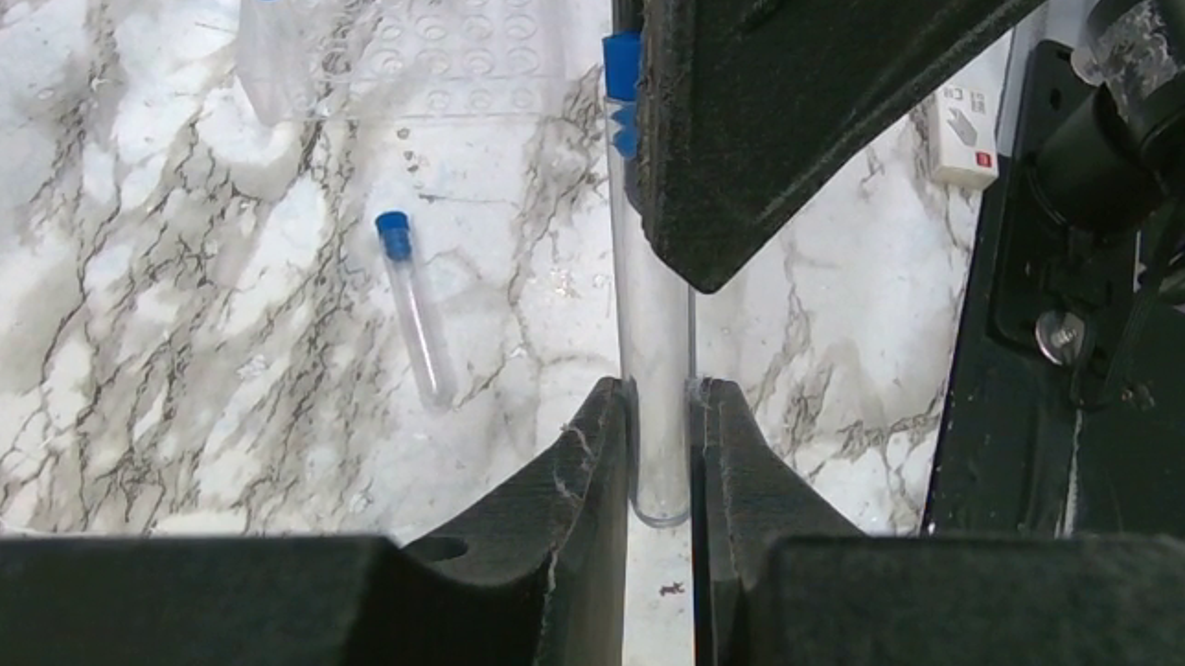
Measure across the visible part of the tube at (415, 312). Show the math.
Real span ≈ 8.5 cm
Opposite edges: (386, 212), (443, 406)
Span in the image = sqrt((443 - 386)^2 + (406 - 212)^2) = 202 px
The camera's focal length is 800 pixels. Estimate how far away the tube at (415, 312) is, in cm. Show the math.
Distance = focal length * real span / span in the image = 800 * 8.5 / 202 = 33.7 cm
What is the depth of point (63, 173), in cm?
32.1
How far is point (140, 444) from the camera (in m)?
0.288
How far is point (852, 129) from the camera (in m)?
0.106
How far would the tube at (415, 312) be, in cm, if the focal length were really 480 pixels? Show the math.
Distance = focal length * real span / span in the image = 480 * 8.5 / 202 = 20.2 cm
